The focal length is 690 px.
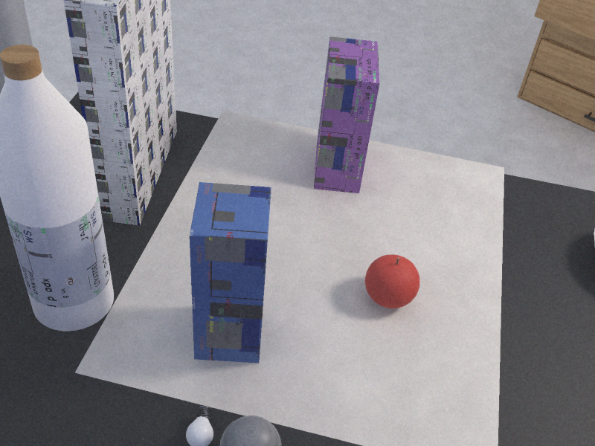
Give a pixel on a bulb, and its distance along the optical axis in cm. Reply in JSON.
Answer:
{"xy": [200, 429], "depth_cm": 64.9}

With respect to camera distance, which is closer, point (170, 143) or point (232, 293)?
point (232, 293)

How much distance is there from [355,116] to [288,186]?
0.481ft

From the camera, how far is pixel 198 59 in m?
2.499

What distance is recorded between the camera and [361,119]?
0.868 meters

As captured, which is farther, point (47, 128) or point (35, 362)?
point (35, 362)

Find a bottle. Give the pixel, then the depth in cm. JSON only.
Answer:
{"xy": [51, 197], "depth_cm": 62.1}

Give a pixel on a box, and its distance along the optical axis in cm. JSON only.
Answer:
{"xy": [228, 270], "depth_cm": 63.8}

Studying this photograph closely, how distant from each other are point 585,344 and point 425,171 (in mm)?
331

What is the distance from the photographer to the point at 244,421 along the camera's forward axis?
0.628 meters

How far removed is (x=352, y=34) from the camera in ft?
8.926

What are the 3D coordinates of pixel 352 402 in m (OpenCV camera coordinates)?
(0.057, 0.184, 0.712)

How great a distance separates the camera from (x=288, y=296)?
809 millimetres

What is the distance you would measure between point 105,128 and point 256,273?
0.269 meters

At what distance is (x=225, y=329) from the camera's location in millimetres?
699

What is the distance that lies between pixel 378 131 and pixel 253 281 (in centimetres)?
167.8

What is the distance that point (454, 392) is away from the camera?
0.731 m

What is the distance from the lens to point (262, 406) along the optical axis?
2.300 feet

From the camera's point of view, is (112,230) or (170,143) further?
(170,143)

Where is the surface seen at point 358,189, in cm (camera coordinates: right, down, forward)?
(8.4, -4.6, 94.6)
